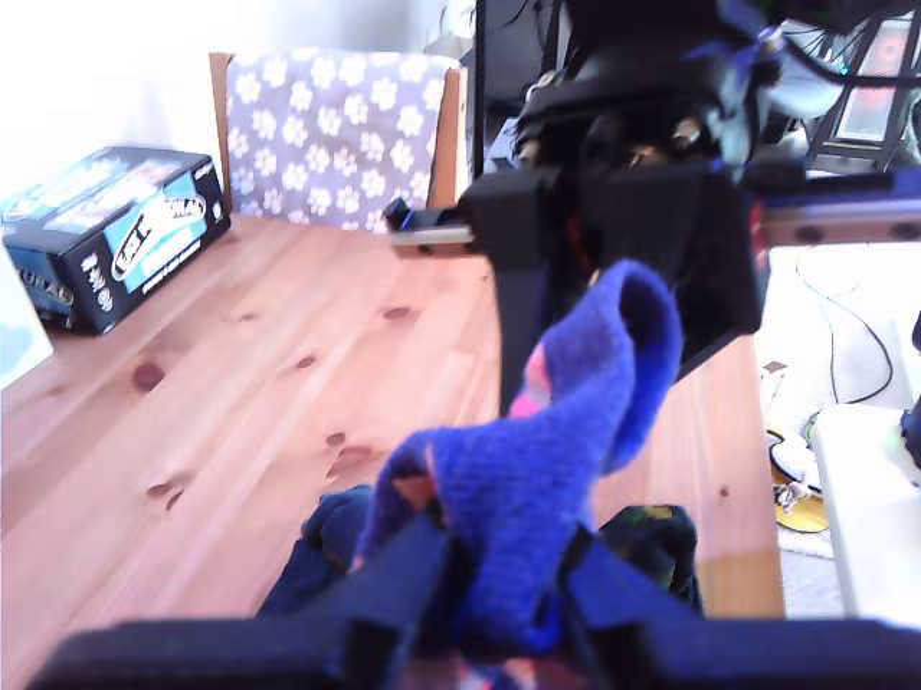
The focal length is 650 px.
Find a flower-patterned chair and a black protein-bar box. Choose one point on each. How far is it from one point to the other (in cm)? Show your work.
Flower-patterned chair: at (338, 137), depth ≈ 80.3 cm
Black protein-bar box: at (123, 232), depth ≈ 62.9 cm
Gap in the image plane ≈ 22.8 cm
Depth gap = 80.3 − 62.9 = 17.4 cm
Straight-line distance = √(gap in the image plane² + depth gap²) = √(22.8² + 17.4²) = 28.7 cm
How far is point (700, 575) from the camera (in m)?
0.421
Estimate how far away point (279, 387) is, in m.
0.566
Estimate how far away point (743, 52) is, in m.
0.193
